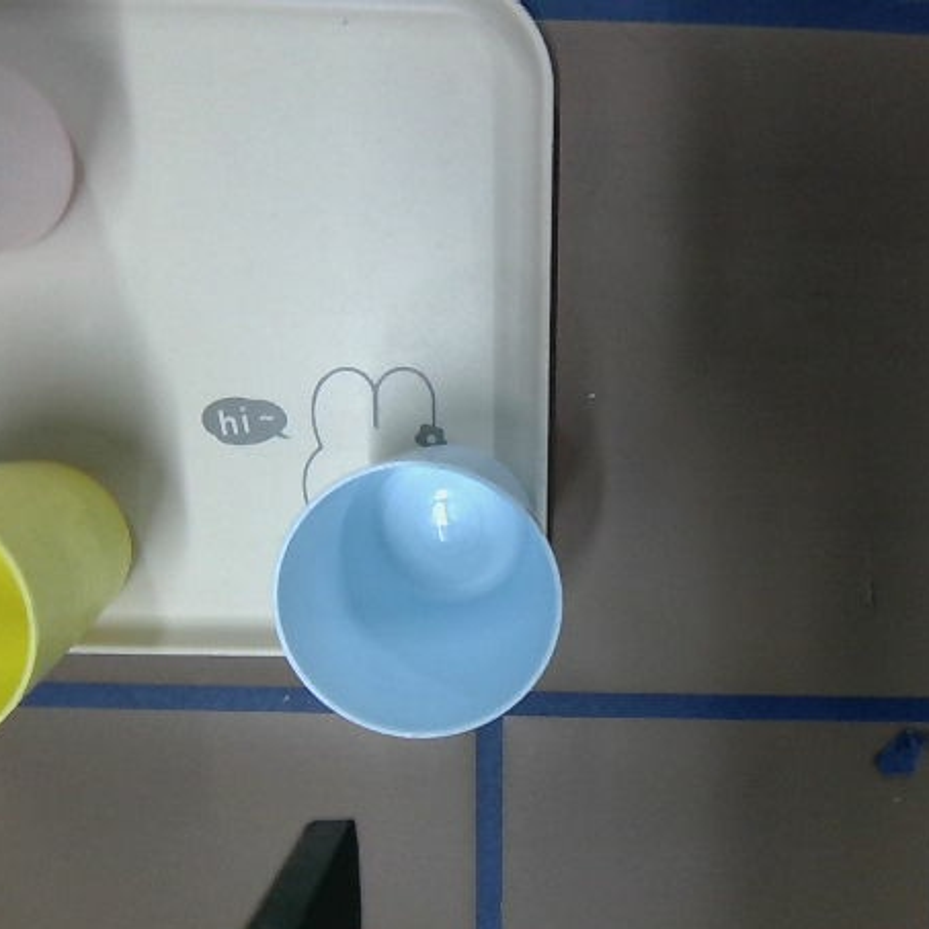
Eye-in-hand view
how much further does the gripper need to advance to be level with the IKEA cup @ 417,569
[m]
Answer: 0.176 m in the pointing direction.
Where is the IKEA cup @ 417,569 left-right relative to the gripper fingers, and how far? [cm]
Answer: 7.2 cm left or so.
